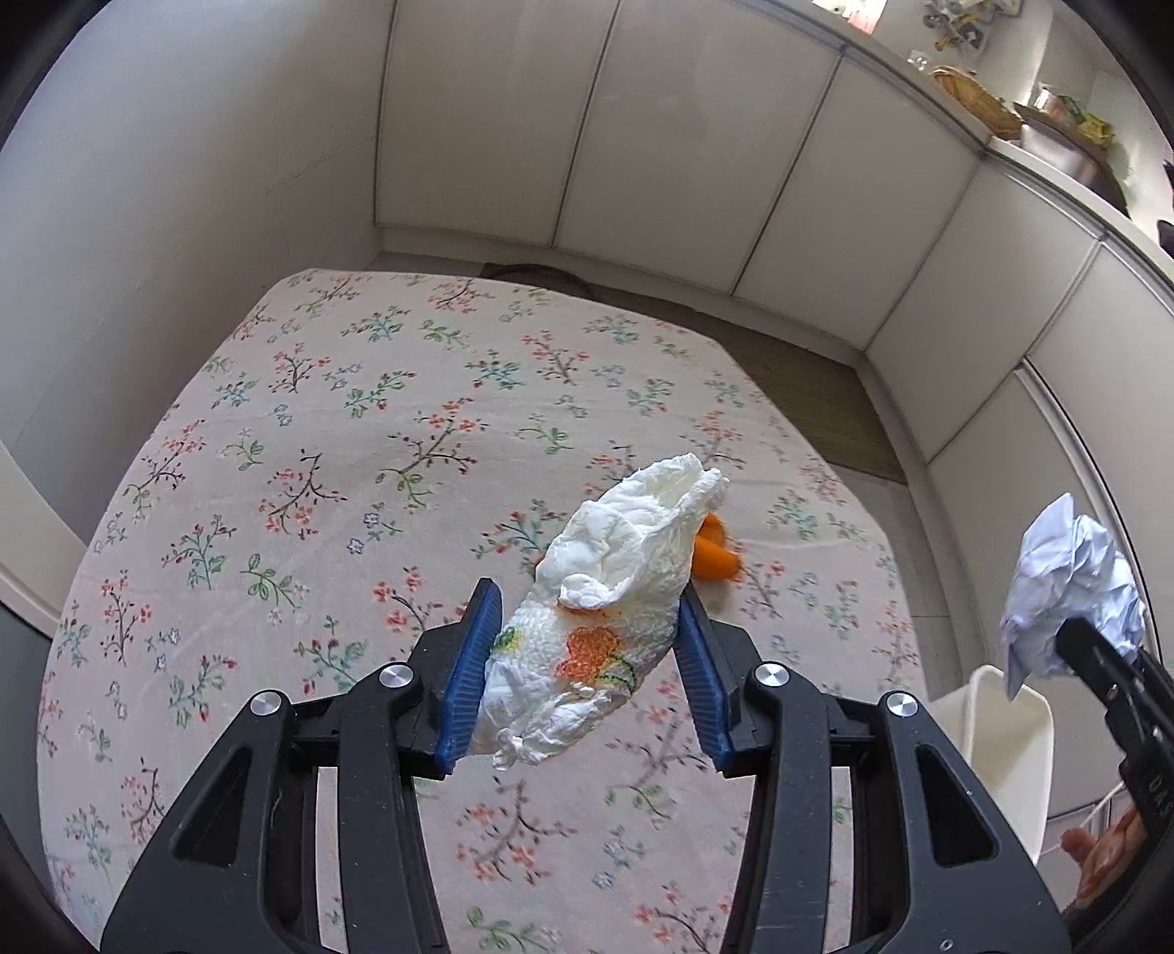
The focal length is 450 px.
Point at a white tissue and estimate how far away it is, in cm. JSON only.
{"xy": [593, 624], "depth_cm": 9.6}
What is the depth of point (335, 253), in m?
0.679
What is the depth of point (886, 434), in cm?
91.1
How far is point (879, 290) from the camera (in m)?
0.830
